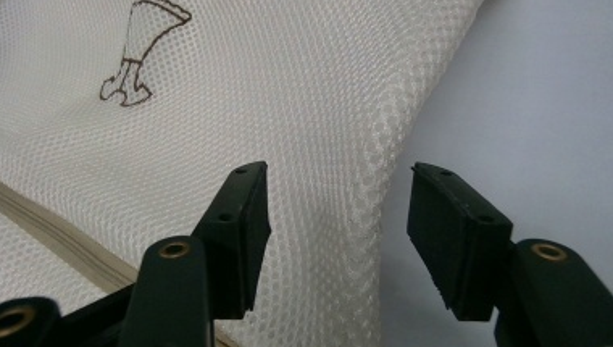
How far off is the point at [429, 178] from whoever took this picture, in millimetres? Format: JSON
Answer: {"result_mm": 90}
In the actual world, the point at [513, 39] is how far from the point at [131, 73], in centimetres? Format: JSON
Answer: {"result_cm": 21.7}
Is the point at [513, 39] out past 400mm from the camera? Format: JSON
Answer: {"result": false}
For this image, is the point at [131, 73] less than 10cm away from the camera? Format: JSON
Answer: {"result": false}
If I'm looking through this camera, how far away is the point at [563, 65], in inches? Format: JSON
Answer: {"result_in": 6.3}
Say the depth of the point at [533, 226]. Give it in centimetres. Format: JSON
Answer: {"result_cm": 12.5}
